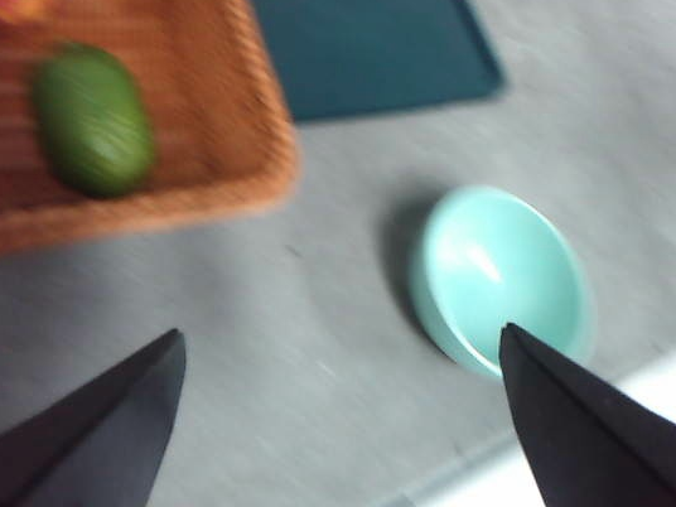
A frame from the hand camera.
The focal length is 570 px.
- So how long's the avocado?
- 3.2 in
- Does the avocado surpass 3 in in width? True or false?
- False
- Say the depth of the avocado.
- 10.6 in
